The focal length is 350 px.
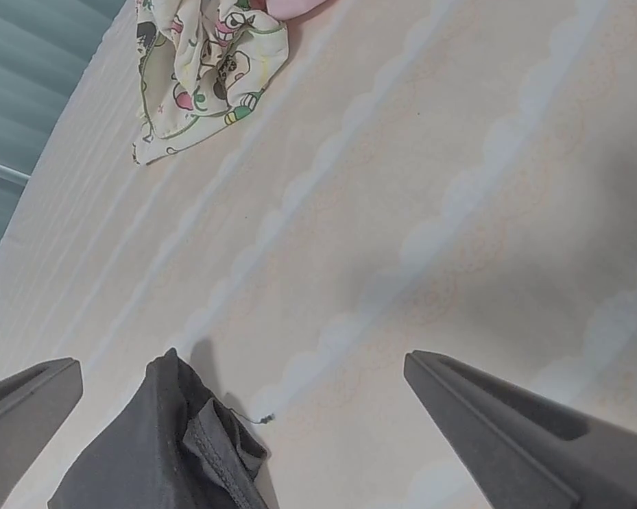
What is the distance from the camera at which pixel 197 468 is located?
17.7cm

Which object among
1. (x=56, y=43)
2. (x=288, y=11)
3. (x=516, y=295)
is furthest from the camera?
(x=56, y=43)

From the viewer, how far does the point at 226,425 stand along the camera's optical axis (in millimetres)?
191

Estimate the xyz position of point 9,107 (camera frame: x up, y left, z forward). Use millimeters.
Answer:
(577, 1278, 1032)

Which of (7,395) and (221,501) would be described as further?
(221,501)

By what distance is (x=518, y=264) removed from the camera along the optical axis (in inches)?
5.31

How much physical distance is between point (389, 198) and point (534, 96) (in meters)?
0.081

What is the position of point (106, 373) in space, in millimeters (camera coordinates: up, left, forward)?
(-121, 193, 296)

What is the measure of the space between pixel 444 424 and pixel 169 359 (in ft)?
0.543

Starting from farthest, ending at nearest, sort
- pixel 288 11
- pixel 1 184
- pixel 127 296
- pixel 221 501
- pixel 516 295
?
1. pixel 1 184
2. pixel 127 296
3. pixel 288 11
4. pixel 221 501
5. pixel 516 295

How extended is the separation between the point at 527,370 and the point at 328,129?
158 mm

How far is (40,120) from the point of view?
1.151 m

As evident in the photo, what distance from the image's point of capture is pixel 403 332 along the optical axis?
0.157 metres

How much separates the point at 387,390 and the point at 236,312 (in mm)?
104

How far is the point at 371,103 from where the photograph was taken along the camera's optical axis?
189 millimetres

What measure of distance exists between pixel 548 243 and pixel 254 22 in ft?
0.728

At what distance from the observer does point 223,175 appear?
0.844ft

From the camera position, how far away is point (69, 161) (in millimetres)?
614

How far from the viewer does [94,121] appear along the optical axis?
565 mm

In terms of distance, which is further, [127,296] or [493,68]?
[127,296]

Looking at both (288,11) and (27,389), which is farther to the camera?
(288,11)

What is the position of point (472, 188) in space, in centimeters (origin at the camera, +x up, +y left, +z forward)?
(2.6, -6.7, 15.0)

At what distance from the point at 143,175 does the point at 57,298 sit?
0.868 feet
